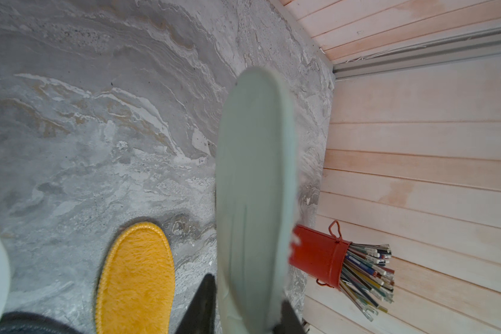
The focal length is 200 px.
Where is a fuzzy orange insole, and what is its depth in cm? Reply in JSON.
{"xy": [135, 293], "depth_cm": 20.2}
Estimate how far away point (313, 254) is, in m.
0.411
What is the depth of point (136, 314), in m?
0.204
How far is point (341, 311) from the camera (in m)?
0.563
